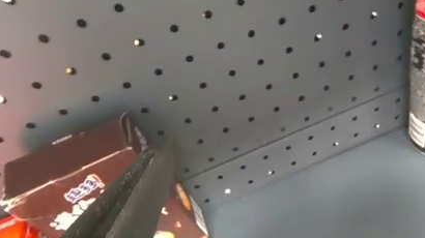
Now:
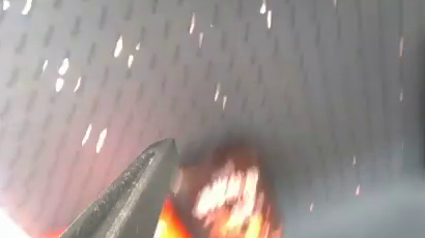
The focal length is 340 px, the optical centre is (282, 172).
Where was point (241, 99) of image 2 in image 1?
[102, 59]
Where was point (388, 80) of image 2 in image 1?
[350, 11]
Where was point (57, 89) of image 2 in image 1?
out of view
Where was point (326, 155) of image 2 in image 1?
[263, 130]
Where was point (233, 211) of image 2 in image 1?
hidden
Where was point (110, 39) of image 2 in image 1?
out of view
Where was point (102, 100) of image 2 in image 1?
out of view
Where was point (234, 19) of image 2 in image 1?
out of view
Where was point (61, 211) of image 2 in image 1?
out of view
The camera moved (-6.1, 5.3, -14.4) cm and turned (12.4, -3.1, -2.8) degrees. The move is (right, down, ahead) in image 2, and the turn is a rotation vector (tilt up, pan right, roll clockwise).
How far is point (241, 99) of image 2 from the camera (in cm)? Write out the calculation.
Same point in image 1: (102, 59)
Lens distortion: small
Without the rotation = (102, 59) rotated by (-12.4, 3.1, 2.8) degrees = (136, 131)
Shift in x = 136 − 241 = -105 px
Pixels from centre = 136 − 282 = -146 px
Depth = (focal length × move right − pixels from centre × move ahead) / shift = (340 × (-6.1) − (-146) × (-14.4)) / (-105) = (-2074 − 2102.4) / (-105) = -4176.4 / (-105) = 39.8 cm
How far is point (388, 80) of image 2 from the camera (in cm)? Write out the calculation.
Same point in image 1: (350, 11)
Lens distortion: small
Without the rotation = (350, 11) rotated by (-12.4, 3.1, 2.8) degrees = (369, 96)
Shift in x = 369 − 388 = -19 px
Pixels from centre = 369 − 282 = 87 px
Depth = (focal length × move right − pixels from centre × move ahead) / shift = (340 × (-6.1) − 87 × (-14.4)) / (-19) = (-2074 − (-1252.8)) / (-19) = -821.2 / (-19) = 43.2 cm
